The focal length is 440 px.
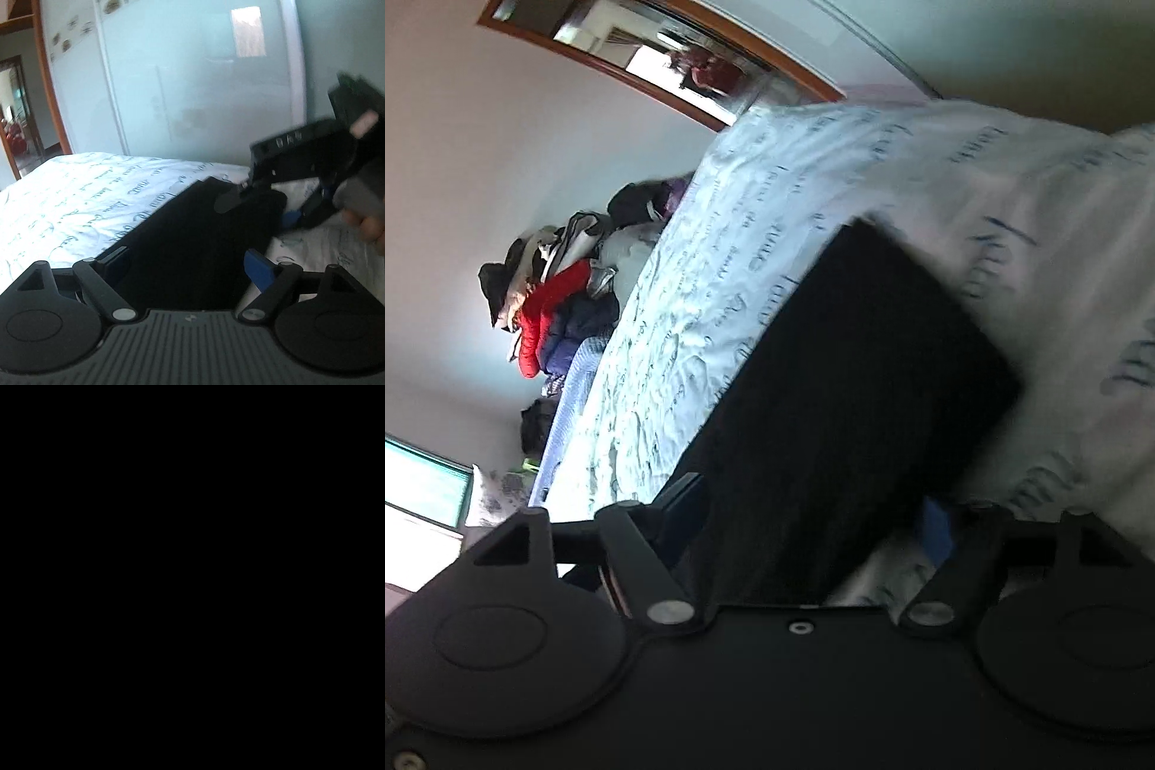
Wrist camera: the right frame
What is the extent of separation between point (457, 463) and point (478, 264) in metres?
1.437

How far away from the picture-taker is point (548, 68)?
1.780 m

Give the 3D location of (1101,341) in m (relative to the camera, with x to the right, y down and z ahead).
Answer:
(0.087, -0.011, 0.092)

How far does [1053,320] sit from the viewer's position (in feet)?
0.352

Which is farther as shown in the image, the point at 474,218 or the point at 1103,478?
the point at 474,218

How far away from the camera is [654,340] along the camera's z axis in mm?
530

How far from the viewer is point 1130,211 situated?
8.8 centimetres

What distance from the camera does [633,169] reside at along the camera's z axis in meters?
2.286

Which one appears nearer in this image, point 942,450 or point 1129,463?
point 1129,463

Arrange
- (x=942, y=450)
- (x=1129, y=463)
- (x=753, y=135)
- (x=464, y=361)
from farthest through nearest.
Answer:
(x=464, y=361)
(x=753, y=135)
(x=942, y=450)
(x=1129, y=463)

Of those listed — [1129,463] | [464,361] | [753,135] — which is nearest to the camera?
[1129,463]

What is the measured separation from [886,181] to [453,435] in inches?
142.25

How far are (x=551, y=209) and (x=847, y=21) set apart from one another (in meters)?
2.277

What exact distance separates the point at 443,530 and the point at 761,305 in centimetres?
310.1

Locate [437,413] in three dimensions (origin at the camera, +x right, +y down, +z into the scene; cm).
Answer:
(-266.3, 22.2, 275.9)

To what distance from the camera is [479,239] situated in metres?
2.266

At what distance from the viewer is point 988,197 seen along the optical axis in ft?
0.451

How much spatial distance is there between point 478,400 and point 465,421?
0.655 ft

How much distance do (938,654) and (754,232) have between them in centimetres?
33.0

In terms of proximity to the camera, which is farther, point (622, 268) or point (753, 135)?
point (622, 268)

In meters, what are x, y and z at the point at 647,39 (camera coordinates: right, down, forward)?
(-1.288, -3.369, 3.221)

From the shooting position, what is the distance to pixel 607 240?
2234 millimetres

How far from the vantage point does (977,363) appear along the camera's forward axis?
4.95 inches
